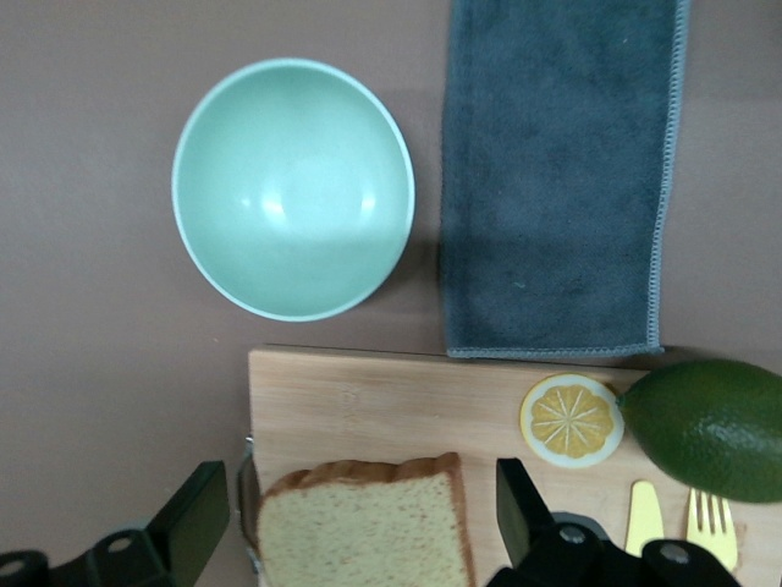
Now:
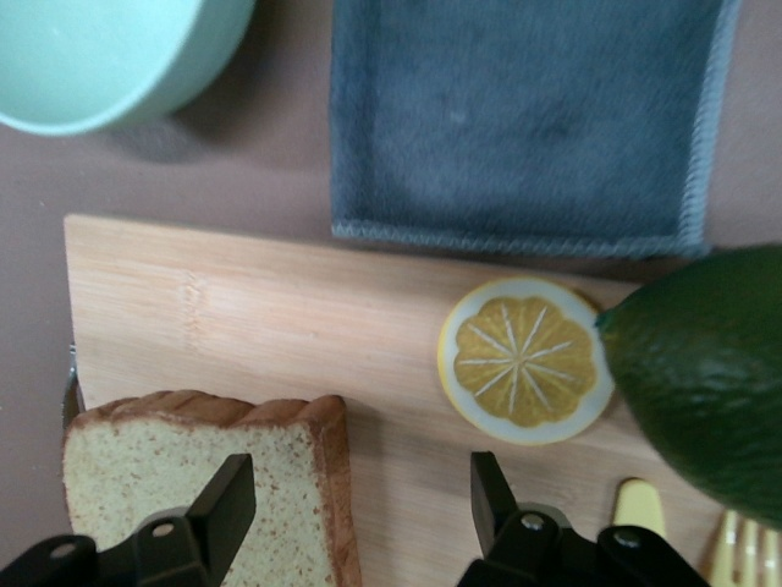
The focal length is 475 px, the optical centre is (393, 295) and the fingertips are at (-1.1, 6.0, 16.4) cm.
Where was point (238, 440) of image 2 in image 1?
[399, 489]
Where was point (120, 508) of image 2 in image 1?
[305, 547]
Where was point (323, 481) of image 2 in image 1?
[458, 507]
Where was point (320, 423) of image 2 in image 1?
[455, 471]
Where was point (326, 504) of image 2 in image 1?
[460, 521]
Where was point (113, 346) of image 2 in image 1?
[285, 436]
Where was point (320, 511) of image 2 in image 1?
[455, 527]
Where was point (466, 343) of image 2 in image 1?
[537, 413]
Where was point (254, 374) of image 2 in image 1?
[395, 445]
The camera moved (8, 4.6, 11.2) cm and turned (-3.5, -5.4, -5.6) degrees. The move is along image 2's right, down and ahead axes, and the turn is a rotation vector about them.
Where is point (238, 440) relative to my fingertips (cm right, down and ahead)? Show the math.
Same point in image 1: (399, 489)
Lens distortion: small
Corrected for the turn = (399, 489) rotated by (3.5, 5.4, 5.6) degrees = (426, 458)
Disparity in x = 426 - 238 = 188 px
Pixels from centre = 426 - 393 = 33 px
Depth = (focal length * move right - pixels from centre * move ahead) / disparity = (475 * 8 - 33 * 11.2) / 188 = (3800 - 369.6) / 188 = 3430.4 / 188 = 18.2 cm
Right of the camera = (x - centre x) * depth / focal length = (238 - 393) * 18.2 / 475 = -5.9 cm
Down from the camera = (y - centre y) * depth / focal length = (440 - 295) * 18.2 / 475 = 5.6 cm
Offset = (right, down, depth) - fingertips = (-5.9, 5.6, 18.2) - (-1.1, 6.0, 16.4) = (-4.8, -0.4, 1.8) cm
Between the fingers? no
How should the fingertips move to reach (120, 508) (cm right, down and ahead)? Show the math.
Same point in image 1: (305, 547)
Lens distortion: small
Corrected for the turn = (305, 547) rotated by (3.5, 5.4, 5.6) degrees = (331, 500)
Disparity in x = 331 - 120 = 211 px
Pixels from centre = 331 - 393 = -62 px
Depth = (focal length * move right - pixels from centre * move ahead) / disparity = (475 * 8 - (-62) * 11.2) / 211 = (3800 - (-694.4)) / 211 = 4494.4 / 211 = 21.3 cm
Right of the camera ~ -12.4 cm
Down from the camera ~ 9.7 cm
Offset = (right, down, depth) - fingertips = (-12.4, 9.7, 21.3) - (-1.1, 6.0, 16.4) = (-11.3, 3.7, 4.9) cm
Between the fingers? no
